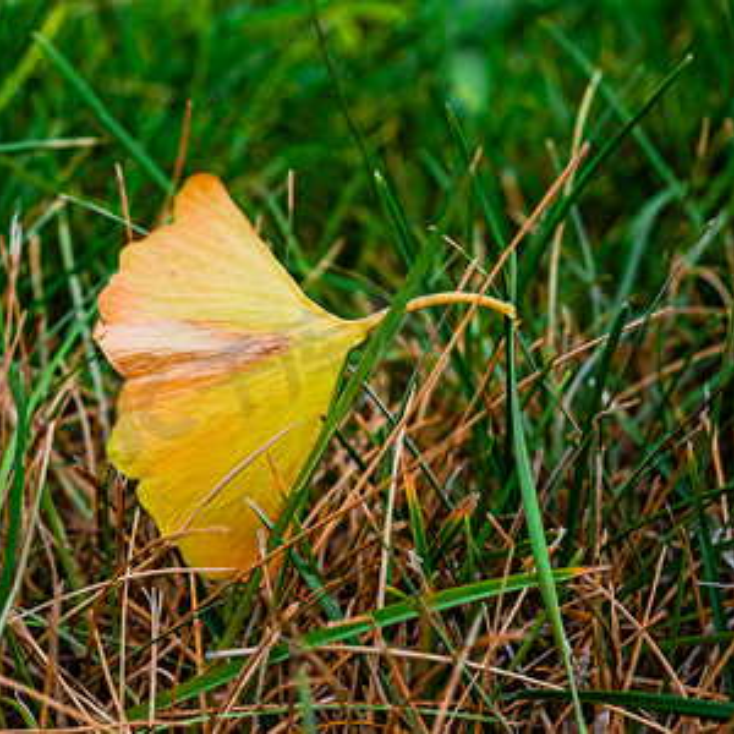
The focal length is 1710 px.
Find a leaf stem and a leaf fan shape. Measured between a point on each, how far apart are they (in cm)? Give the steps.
Leaf stem: at (446, 302), depth ≈ 26.5 cm
Leaf fan shape: at (214, 375), depth ≈ 25.7 cm
Difference across the image ≈ 3.8 cm
Depth difference = 26.5 − 25.7 = 0.8 cm
Total distance = √(difference across the image² + depth difference²) = √(3.8² + 0.8²) = 3.9 cm
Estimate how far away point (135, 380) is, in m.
0.255
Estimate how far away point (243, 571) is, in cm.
25.8
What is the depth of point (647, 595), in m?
0.284
